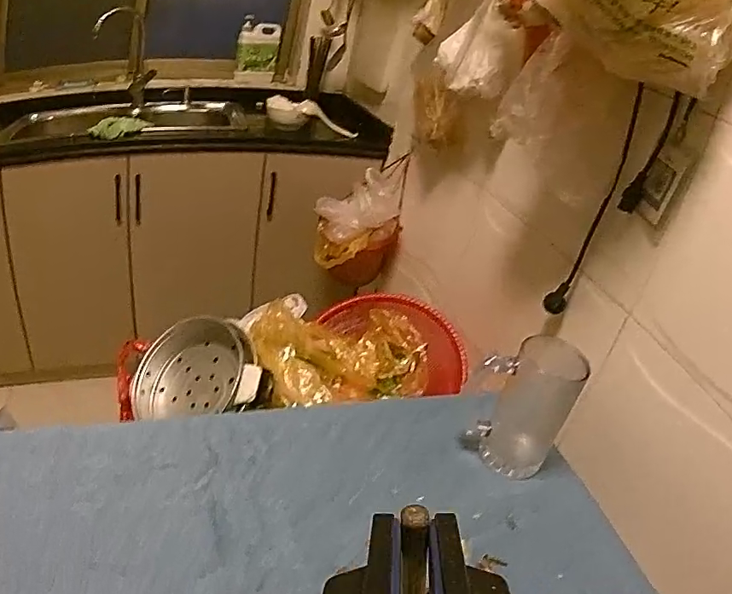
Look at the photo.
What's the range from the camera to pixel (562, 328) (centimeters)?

77.9 centimeters

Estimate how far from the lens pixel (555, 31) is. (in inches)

23.8 inches

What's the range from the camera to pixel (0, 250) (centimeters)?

120.7 centimeters

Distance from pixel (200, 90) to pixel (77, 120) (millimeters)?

435 millimeters

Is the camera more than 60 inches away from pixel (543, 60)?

no

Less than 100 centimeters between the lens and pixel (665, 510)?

yes

